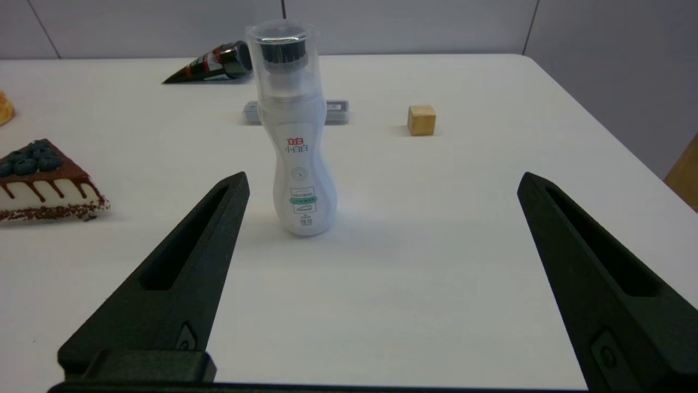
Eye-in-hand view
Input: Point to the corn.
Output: Not in this picture.
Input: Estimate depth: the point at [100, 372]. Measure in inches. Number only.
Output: 2.4
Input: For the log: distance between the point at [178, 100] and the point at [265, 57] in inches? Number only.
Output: 15.9
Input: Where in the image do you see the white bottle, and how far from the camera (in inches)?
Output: [297, 142], 10.6 inches
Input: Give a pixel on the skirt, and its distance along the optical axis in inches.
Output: Not in the image.
